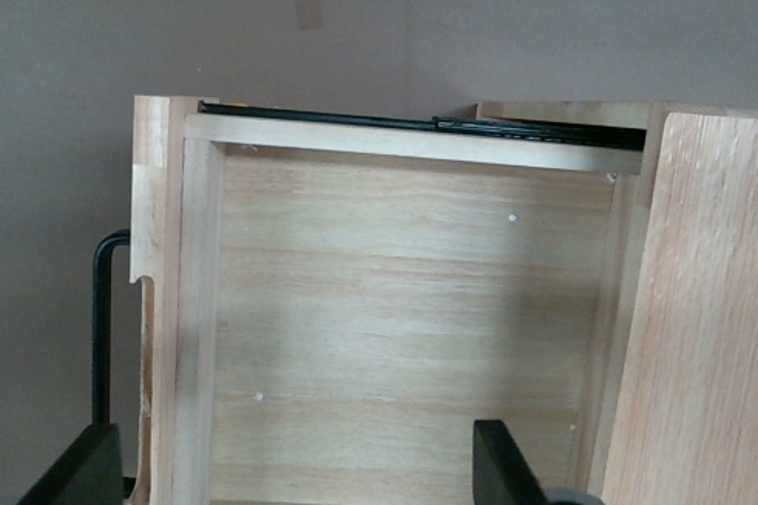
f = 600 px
hand lateral shift for the black bar handle at (101,326)	left by 127 mm
forward gap from fingertips along the approach axis to the black bar handle at (101,326)	185 mm
